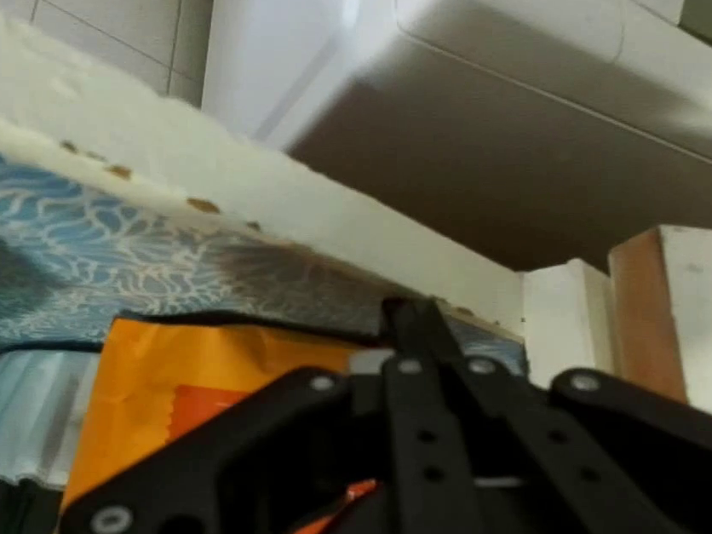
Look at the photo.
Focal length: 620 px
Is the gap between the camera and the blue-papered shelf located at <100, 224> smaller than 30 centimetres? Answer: yes
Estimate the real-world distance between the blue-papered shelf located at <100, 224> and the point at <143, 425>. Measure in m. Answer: approx 0.069 metres
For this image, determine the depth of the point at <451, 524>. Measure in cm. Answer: Around 7.8 centimetres.
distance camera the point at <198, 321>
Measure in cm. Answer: Somewhere near 19.3 centimetres.
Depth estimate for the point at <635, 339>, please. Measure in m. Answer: It's 0.184 metres away.
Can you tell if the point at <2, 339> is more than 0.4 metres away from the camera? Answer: no
